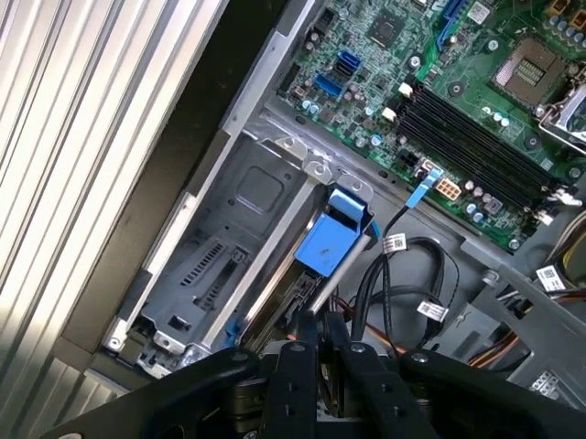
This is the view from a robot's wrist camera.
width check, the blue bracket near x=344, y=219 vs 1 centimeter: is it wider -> yes
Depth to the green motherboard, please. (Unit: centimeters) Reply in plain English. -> About 27.7 centimeters from the camera.
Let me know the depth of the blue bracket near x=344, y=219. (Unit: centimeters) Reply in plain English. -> About 17.4 centimeters.
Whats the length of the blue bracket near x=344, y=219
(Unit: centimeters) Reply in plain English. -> That's around 4.0 centimeters.
